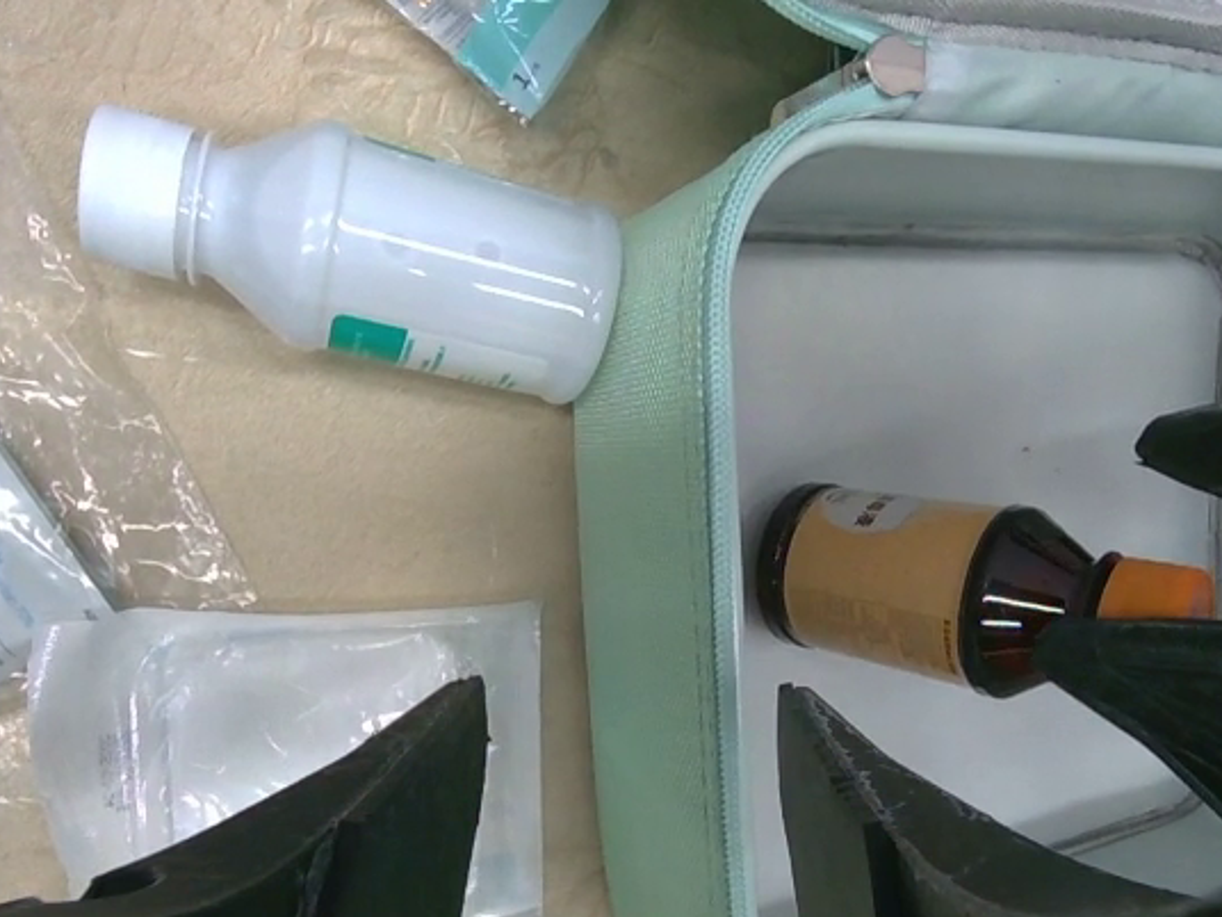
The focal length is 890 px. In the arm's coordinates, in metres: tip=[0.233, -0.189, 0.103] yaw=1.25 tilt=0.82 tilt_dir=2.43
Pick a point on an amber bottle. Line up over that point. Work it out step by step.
Amber bottle: at (944, 591)
Where the gripper would land: (511, 618)
Error right in the image ≈ 0.079 m
Error up in the image ≈ 0.013 m
Image right, in the arm's axes = (cos(yaw), sin(yaw)) = (cos(1.25), sin(1.25)) = (0.315, 0.949)
Image up, in the arm's axes = (-sin(yaw), cos(yaw)) = (-0.949, 0.315)
Move = error right × image right + error up × image up = 0.079 × (0.315, 0.949) + 0.013 × (-0.949, 0.315) = (0.013, 0.079) m
Target = tip + move = (0.233, -0.189) + (0.013, 0.079) = (0.246, -0.110) m
Distance to move = √(0.013² + 0.079²) = 0.080 m
Lined up before the move (within 0.02 m)? 0.080 ≥ 0.02, so no
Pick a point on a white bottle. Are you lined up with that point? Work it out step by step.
White bottle: at (372, 249)
Where the gripper would land: (511, 618)
Error right in the image ≈ -0.036 m
Error up in the image ≈ 0.080 m
Image right, in the arm's axes = (cos(yaw), sin(yaw)) = (cos(1.25), sin(1.25)) = (0.315, 0.949)
Image up, in the arm's axes = (-sin(yaw), cos(yaw)) = (-0.949, 0.315)
Move = error right × image right + error up × image up = -0.036 × (0.315, 0.949) + 0.080 × (-0.949, 0.315) = (-0.087, -0.009) m
Target = tip + move = (0.233, -0.189) + (-0.087, -0.009) = (0.146, -0.198) m
Distance to move = √((-0.087)² + (-0.009)²) = 0.087 m
Lined up (within 0.02 m)? 0.087 ≥ 0.02, so no
